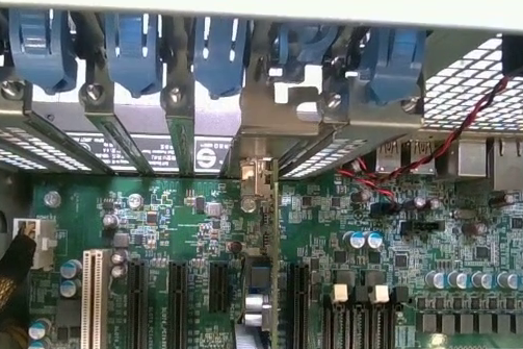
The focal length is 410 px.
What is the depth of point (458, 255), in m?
0.220
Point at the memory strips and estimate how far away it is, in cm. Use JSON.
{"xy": [356, 345], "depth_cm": 21.3}
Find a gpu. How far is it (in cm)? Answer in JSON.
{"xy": [259, 308], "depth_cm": 13.7}
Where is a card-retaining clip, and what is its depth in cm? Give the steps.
Pixel: (133, 48)
Edge pixels: (107, 56), (156, 53)
Apparent size = √((156 - 107)² + (56 - 53)²) = 49 px
Real size ≈ 1.1 cm
Distance from the camera = focal length × real size / apparent size = 410 × 1.1 / 49 = 9.2 cm
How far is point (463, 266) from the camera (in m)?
0.220
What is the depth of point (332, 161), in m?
0.160
